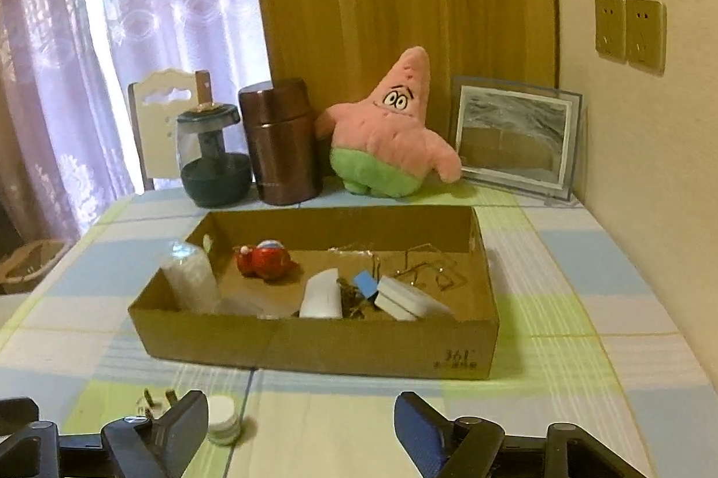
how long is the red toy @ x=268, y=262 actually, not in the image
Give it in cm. 6.5
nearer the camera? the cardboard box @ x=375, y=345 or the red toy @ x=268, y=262 cardboard box
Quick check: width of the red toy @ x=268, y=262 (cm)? 4.4
